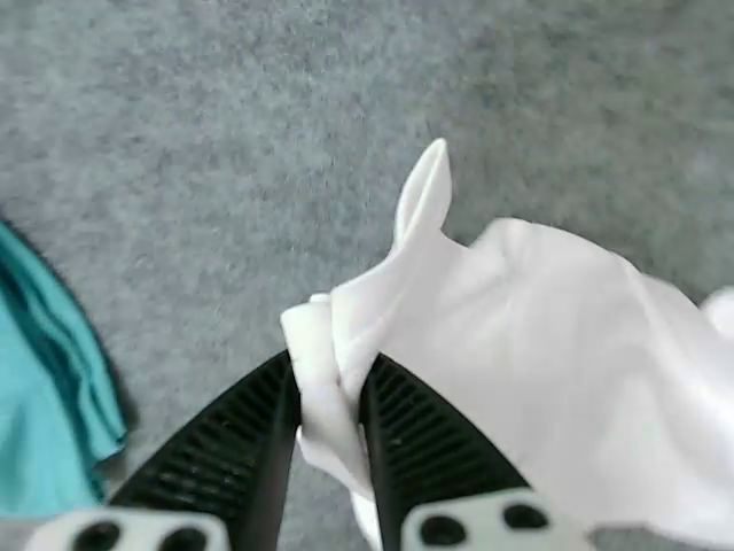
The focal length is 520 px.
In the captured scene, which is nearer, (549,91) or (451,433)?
(451,433)

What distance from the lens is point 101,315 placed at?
20.9 cm

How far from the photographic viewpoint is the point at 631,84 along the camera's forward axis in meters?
0.181

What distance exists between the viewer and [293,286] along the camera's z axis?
20.6 cm

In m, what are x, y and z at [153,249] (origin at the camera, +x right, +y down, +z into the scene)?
(-0.077, -0.008, 0.200)

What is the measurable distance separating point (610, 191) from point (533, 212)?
29mm

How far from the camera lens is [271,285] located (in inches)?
8.11

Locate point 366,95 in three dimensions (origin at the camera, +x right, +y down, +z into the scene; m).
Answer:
(0.004, -0.060, 0.181)

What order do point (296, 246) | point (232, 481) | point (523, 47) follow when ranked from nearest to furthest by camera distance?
point (232, 481) < point (523, 47) < point (296, 246)

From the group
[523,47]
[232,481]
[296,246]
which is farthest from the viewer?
[296,246]

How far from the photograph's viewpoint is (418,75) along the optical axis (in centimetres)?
17.9

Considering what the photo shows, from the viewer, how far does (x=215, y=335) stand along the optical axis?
214 millimetres

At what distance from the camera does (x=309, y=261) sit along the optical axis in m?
0.203

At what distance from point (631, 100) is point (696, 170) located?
38 mm

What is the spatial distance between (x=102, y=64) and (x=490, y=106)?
0.434 feet

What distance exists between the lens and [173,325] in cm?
21.2

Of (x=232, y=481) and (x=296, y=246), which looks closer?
(x=232, y=481)

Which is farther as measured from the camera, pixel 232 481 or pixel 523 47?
pixel 523 47

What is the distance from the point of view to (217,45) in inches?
6.85

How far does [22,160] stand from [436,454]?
0.178 metres

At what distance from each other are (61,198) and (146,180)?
0.032 metres

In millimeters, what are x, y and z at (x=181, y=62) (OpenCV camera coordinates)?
(-58, -70, 176)
